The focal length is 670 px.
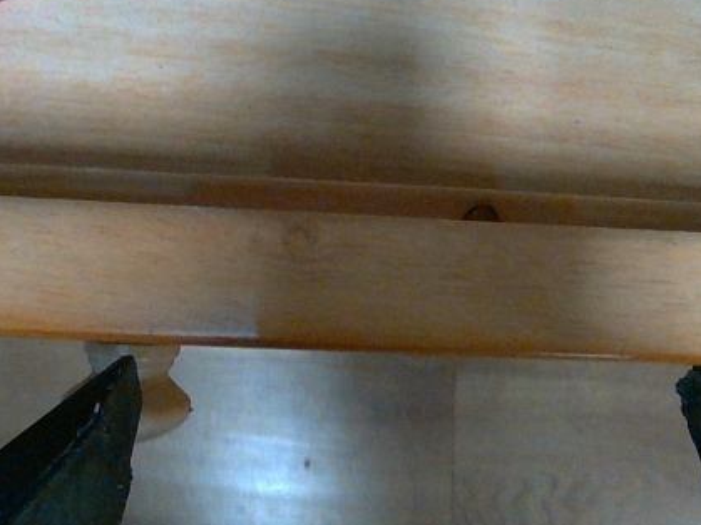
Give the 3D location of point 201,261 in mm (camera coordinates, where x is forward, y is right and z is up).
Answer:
(85, -19, 0)

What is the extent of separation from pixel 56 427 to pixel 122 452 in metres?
0.012

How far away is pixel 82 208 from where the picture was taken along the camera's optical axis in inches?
3.37

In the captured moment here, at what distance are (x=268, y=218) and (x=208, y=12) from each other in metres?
0.124

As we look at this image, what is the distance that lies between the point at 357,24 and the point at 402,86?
2.3 centimetres

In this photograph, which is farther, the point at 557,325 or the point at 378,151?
the point at 378,151

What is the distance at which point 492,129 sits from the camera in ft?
0.623

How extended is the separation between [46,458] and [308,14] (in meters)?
0.149

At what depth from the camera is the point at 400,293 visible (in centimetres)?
8.5

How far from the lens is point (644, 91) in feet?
0.643

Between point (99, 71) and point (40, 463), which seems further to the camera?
point (99, 71)

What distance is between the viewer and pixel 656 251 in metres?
0.090

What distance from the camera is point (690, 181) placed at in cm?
19.4

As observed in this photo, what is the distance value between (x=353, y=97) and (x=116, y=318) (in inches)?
4.65

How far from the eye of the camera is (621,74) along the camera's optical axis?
0.196m

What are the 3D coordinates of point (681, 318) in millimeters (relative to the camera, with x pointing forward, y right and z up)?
(92, 45, -8)

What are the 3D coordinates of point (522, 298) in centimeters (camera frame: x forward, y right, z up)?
(8.7, 2.2, -0.5)

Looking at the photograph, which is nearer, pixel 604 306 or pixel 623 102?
pixel 604 306

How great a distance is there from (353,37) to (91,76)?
7.5 centimetres

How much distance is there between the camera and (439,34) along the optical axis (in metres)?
0.192

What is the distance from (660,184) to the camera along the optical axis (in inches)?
7.59
